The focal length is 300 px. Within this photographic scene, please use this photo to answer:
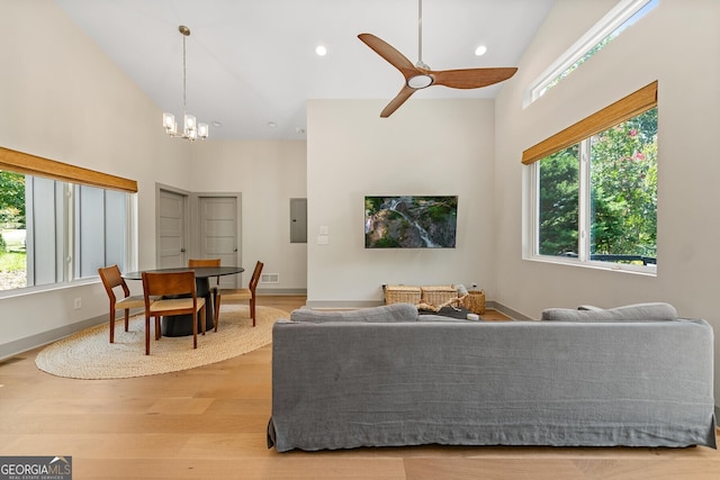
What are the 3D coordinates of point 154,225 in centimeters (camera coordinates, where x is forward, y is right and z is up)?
(488, -338, 24)

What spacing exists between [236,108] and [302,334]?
4.57 meters

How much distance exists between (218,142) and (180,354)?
14.2ft

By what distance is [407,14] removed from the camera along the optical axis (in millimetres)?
3377

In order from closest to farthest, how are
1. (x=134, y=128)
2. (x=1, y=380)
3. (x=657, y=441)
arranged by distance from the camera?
(x=657, y=441), (x=1, y=380), (x=134, y=128)

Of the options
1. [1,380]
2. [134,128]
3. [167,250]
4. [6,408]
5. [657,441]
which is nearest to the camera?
[657,441]

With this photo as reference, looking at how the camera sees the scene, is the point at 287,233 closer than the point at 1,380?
No

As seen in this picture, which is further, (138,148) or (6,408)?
(138,148)

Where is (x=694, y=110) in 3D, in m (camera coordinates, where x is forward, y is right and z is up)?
(1.90, 2.14, 0.83)

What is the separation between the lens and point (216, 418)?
6.11 ft

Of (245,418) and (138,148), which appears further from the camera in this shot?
(138,148)

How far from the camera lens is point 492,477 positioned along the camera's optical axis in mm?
1398

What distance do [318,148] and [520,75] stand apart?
292 cm

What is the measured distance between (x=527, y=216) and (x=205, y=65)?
477 centimetres

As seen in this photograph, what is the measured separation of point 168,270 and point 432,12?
4.32 m

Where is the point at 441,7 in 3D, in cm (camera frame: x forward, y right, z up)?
(333, 91, 261)

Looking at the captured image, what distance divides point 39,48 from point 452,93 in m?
4.96

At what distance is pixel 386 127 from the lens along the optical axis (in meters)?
4.59

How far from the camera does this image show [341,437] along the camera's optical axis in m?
1.54

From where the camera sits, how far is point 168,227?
532 cm

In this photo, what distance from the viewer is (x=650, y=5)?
7.47ft

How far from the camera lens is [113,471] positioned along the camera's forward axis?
1434 mm

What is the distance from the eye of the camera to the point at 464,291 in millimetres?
3938
